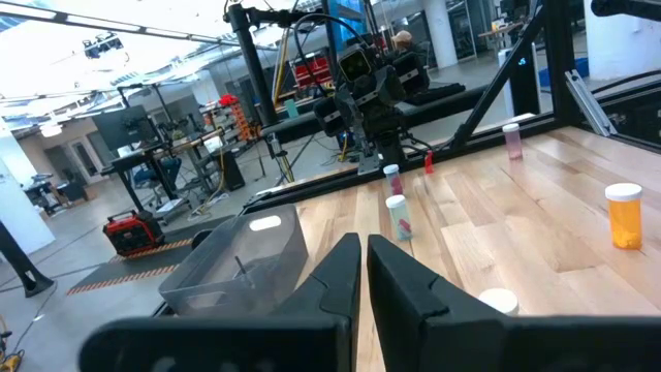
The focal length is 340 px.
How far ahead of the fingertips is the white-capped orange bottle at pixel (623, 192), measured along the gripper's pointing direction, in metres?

about 0.17 metres

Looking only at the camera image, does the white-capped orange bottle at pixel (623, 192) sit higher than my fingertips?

yes

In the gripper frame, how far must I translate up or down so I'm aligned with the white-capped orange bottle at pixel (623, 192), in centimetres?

down: 4 centimetres

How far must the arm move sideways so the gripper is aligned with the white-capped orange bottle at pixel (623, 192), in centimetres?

right: 23 centimetres

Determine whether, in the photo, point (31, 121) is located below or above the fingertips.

above

